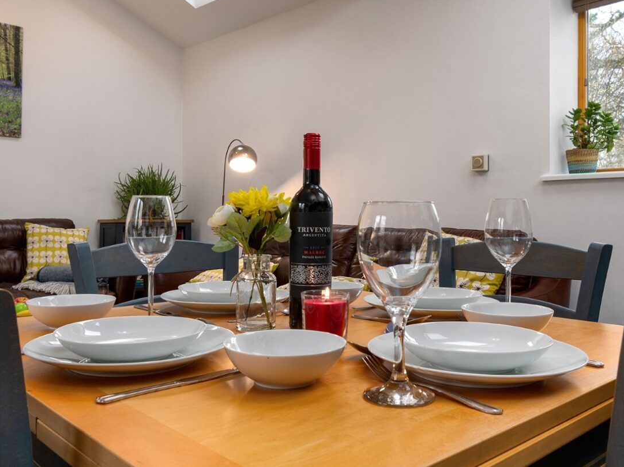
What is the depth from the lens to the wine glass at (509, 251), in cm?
106.7
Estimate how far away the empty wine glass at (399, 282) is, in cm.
59.7
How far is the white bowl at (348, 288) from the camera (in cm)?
127.3
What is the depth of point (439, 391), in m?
0.63
